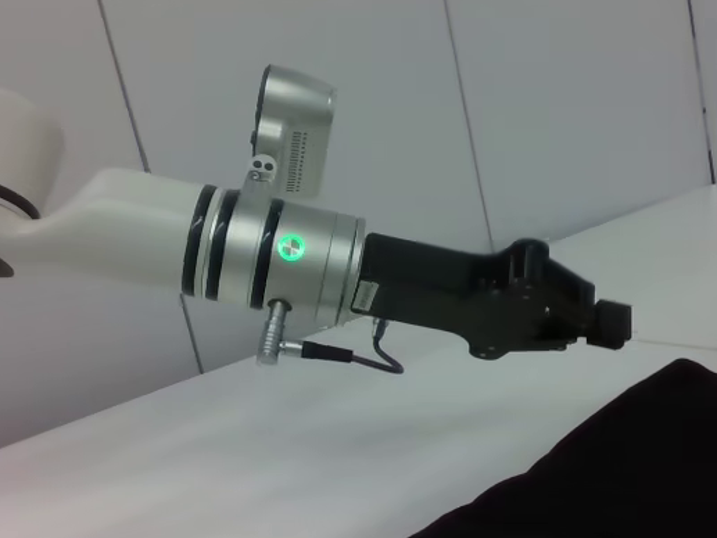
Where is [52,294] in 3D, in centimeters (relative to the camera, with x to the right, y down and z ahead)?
(-28.8, 2.4, 80.3)

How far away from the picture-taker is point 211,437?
63.0 centimetres

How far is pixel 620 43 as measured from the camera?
1107 millimetres

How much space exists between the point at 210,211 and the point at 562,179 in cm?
75.0

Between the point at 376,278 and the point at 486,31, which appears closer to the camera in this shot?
the point at 376,278

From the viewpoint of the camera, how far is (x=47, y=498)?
0.58 meters

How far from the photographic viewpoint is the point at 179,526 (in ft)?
1.61

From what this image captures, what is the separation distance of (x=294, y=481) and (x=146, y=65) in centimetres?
48.0

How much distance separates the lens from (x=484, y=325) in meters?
0.45

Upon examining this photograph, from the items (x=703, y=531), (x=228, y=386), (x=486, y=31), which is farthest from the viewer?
(x=486, y=31)

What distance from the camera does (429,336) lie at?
770 millimetres

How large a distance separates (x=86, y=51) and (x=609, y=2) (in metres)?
0.67

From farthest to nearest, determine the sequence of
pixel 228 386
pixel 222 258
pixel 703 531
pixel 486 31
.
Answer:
pixel 486 31 > pixel 228 386 > pixel 222 258 > pixel 703 531

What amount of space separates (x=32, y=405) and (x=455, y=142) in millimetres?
543

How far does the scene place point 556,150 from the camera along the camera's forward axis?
3.529ft

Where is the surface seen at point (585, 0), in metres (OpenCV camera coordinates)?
(0.291, -0.344, 1.073)

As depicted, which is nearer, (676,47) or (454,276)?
(454,276)

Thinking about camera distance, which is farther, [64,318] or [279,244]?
[64,318]

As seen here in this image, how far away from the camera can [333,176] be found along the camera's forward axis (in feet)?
3.05

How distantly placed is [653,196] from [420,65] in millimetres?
413

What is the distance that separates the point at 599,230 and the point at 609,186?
0.08 m

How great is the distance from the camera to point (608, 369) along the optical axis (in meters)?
0.58

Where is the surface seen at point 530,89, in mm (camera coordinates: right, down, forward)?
(215, -225, 1047)
